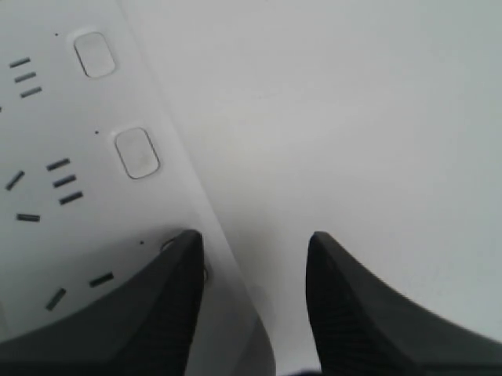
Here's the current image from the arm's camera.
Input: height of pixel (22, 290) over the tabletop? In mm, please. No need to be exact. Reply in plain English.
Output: It's 27 millimeters up.
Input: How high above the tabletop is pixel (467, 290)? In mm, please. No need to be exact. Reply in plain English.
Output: It's 0 millimeters up.
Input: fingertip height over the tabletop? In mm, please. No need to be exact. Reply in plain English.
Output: The tips are 32 millimeters up.
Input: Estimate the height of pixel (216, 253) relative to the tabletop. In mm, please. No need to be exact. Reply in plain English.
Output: Its height is 25 millimeters.
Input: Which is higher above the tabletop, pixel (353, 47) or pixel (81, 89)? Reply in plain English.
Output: It's pixel (81, 89).
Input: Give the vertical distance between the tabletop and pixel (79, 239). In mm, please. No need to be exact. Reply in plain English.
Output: It's 27 millimeters up.
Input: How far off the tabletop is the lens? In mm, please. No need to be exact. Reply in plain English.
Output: The camera is at 156 millimeters.
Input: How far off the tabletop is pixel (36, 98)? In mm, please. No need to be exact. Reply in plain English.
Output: It's 26 millimeters up.
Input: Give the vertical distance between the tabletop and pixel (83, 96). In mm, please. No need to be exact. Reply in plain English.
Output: Its height is 26 millimeters.
